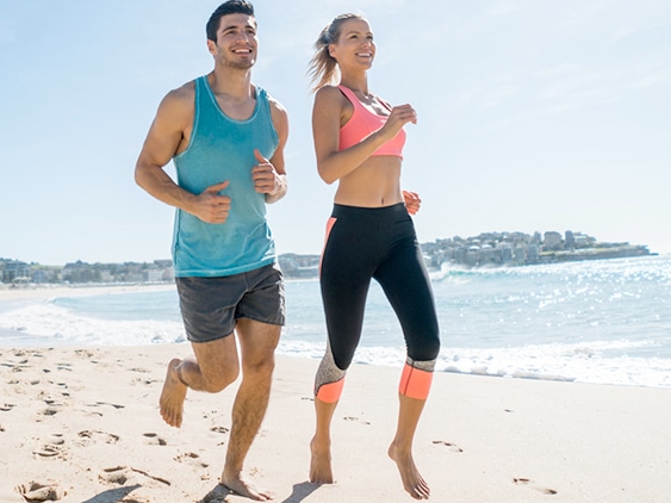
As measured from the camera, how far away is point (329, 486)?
10.4ft

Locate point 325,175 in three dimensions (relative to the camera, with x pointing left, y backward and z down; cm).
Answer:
(5, -321, -37)

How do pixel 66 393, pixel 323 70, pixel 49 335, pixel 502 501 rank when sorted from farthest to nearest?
1. pixel 49 335
2. pixel 66 393
3. pixel 323 70
4. pixel 502 501

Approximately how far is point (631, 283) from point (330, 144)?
104 ft

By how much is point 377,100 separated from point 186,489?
2201mm

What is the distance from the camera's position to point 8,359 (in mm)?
7485

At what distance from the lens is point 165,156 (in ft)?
10.3

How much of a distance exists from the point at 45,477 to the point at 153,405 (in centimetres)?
198

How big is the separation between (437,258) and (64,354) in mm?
62578

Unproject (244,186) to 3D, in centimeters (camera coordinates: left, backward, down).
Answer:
(42, -311, -31)

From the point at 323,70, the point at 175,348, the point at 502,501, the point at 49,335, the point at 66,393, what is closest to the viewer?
the point at 502,501

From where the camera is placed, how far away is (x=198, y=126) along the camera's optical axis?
306cm

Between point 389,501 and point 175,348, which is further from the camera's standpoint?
point 175,348

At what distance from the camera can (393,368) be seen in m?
7.99

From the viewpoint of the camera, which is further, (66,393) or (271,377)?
(66,393)

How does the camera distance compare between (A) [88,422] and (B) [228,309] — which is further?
(A) [88,422]

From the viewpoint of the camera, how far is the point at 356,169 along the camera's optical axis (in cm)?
335

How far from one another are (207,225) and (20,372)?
394cm

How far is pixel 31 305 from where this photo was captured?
107ft

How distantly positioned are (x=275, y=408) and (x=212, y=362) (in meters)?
2.22

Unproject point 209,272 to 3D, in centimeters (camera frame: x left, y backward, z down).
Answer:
(58, -308, 10)

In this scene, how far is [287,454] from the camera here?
385 cm

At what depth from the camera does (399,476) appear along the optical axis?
343 centimetres
